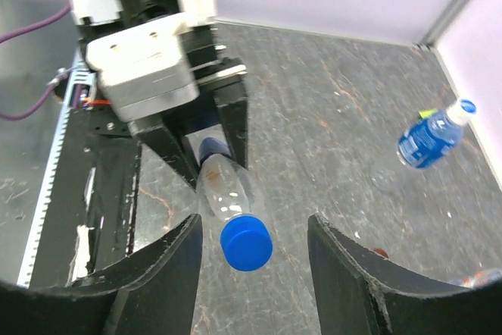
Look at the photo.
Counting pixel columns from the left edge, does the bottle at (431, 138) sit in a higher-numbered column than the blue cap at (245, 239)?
yes
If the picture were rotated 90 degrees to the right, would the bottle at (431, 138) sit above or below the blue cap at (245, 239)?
below
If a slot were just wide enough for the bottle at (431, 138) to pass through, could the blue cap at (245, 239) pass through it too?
yes
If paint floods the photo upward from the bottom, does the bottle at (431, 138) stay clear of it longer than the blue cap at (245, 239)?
yes
